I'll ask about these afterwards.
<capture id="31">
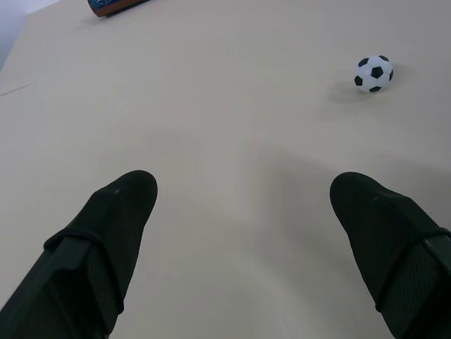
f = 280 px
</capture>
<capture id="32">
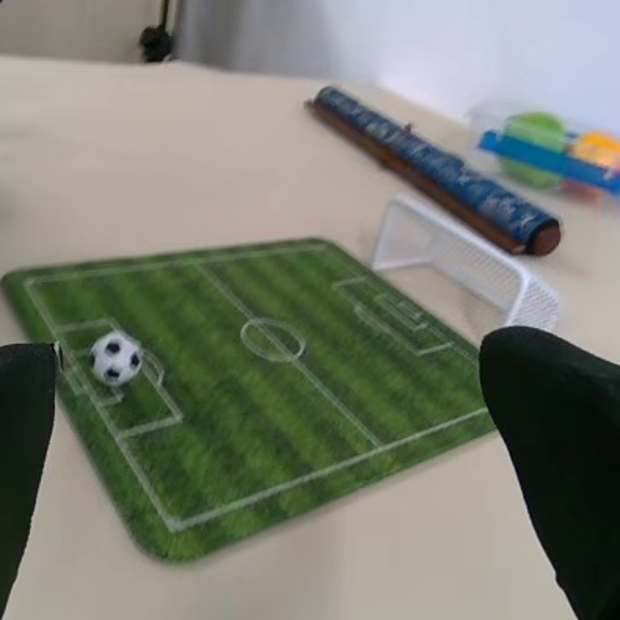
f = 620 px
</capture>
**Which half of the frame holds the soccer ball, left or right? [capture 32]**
Left

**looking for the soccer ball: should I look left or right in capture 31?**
Right

